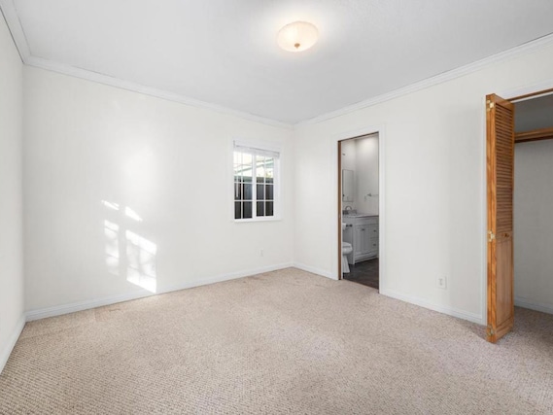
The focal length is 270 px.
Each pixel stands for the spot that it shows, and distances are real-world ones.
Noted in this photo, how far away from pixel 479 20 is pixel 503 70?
2.53 feet

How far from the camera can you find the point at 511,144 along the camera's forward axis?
8.66 feet

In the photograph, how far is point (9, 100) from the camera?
211 centimetres

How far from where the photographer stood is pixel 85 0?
6.14 feet

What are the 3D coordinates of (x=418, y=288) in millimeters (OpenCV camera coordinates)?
(1678, 960, 3301)

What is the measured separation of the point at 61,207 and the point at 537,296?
5.28 meters

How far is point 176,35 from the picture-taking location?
229cm

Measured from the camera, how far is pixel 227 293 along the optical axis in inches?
138

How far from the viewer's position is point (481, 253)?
2.82m

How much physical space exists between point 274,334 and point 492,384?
5.12 ft

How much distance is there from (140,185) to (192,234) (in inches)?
38.1

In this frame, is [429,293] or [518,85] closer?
[518,85]

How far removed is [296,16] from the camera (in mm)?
2094

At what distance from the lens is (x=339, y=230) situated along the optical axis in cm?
431

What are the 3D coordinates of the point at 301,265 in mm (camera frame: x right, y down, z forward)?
(435, 1041, 4842)

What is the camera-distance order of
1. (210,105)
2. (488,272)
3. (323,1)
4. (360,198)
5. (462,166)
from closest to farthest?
(323,1), (488,272), (462,166), (210,105), (360,198)

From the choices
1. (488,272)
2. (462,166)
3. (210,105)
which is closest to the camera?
(488,272)

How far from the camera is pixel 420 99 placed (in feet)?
10.8

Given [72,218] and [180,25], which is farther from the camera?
[72,218]

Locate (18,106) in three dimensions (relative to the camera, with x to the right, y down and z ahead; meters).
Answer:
(-2.42, -0.95, 2.40)

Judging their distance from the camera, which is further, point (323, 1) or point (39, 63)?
point (39, 63)

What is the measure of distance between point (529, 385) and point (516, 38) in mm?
2748

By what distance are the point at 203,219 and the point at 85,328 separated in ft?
6.14
